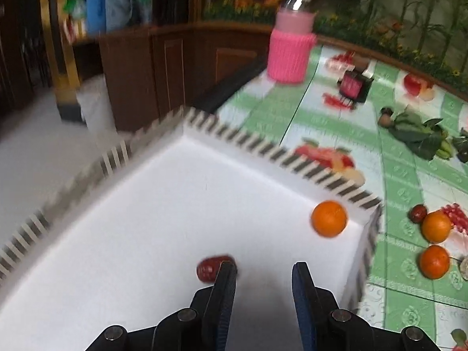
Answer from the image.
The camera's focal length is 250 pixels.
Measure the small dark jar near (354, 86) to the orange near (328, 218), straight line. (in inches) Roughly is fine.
They're about 13 inches apart.
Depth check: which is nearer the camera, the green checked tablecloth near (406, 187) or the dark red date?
The closer one is the dark red date.
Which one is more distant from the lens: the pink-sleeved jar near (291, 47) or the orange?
The pink-sleeved jar is more distant.
